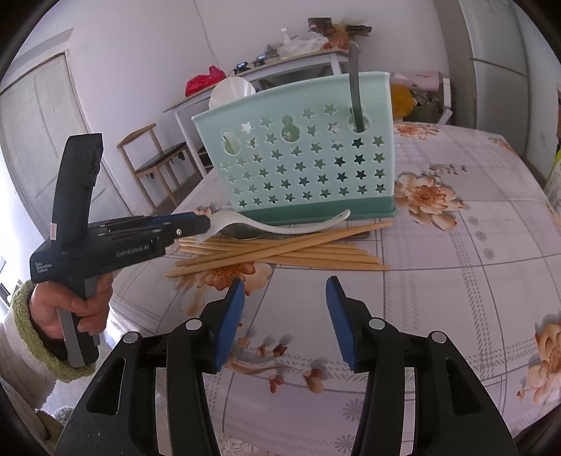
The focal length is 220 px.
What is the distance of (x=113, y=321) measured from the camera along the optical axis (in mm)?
208

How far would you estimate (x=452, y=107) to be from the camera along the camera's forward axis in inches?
45.19

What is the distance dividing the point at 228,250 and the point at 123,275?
0.695 feet

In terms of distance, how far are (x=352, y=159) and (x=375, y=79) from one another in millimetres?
81

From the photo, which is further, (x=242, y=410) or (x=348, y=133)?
(x=348, y=133)

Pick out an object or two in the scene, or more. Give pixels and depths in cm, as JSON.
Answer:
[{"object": "chopsticks", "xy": [280, 251], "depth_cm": 22.7}, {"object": "caddy", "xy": [298, 168], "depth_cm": 21.0}]

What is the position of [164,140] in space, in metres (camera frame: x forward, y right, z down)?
(1.616, -1.113, -0.818)

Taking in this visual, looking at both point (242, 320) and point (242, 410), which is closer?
point (242, 410)

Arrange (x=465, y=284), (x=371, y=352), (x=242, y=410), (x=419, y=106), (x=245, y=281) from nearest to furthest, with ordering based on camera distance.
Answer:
(x=371, y=352)
(x=242, y=410)
(x=465, y=284)
(x=245, y=281)
(x=419, y=106)

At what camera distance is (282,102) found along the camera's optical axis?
0.546ft

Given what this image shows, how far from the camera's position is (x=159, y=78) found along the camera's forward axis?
1363 millimetres

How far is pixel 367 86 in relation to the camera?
0.452ft

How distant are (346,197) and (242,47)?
238.4 cm

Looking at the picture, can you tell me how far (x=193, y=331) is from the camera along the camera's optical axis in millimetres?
70

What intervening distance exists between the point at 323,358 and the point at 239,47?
254.6cm

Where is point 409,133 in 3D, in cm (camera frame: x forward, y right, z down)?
(39.7, 28.0, -22.1)

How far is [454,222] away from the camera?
19.1 centimetres

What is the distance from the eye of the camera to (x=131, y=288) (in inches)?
9.92
